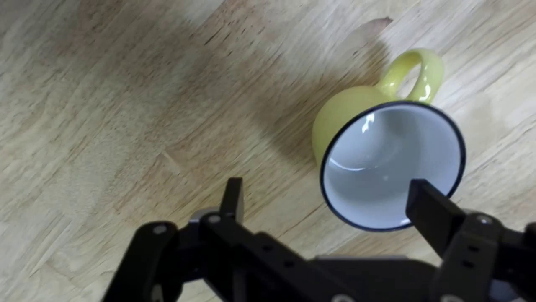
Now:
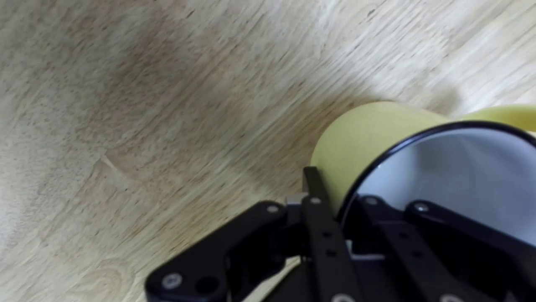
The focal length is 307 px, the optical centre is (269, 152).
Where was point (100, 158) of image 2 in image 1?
[161, 152]
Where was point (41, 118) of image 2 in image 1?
[120, 124]
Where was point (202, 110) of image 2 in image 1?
[235, 119]
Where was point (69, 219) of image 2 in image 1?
[136, 195]
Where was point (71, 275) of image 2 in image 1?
hidden
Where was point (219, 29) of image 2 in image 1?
[249, 64]
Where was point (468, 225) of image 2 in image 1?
on the gripper
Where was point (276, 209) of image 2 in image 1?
on the gripper
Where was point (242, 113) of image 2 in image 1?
[263, 121]
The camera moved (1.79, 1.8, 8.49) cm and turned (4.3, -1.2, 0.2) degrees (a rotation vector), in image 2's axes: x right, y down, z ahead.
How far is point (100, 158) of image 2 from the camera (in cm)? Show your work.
In image 1: (161, 152)
Lens distortion: small
With the camera's turn undone = (161, 152) rotated by (-4.3, 1.2, -0.2) degrees = (168, 175)
Parallax in x = 168 − 100 = 68 px
Pixels from centre = 168 − 269 = -101 px
Depth = (focal length × move right − pixels from centre × move ahead) / parallax = (307 × 1.79 − (-101) × 8.49) / 68 = (549.53 − (-857.49)) / 68 = 1407.02 / 68 = 20.7 cm
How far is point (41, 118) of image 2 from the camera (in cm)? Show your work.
In image 1: (120, 124)
Lens distortion: small
With the camera's turn undone = (120, 124) rotated by (-4.3, 1.2, -0.2) degrees = (128, 148)
Parallax in x = 128 − 41 = 87 px
Pixels from centre = 128 − 269 = -141 px
Depth = (focal length × move right − pixels from centre × move ahead) / parallax = (307 × 1.79 − (-141) × 8.49) / 87 = (549.53 − (-1197.09)) / 87 = 1746.62 / 87 = 20.1 cm
